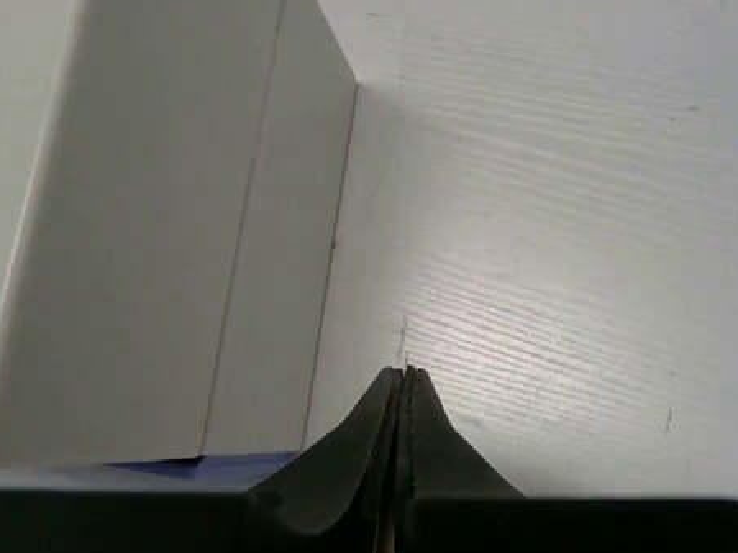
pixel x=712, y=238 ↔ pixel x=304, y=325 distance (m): 0.17
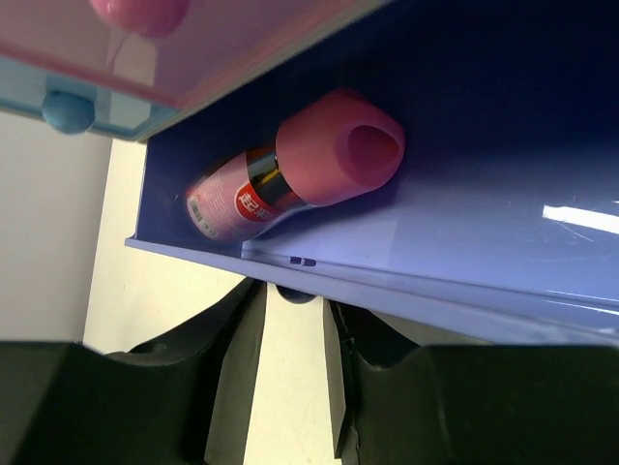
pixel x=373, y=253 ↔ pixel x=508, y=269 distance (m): 0.06
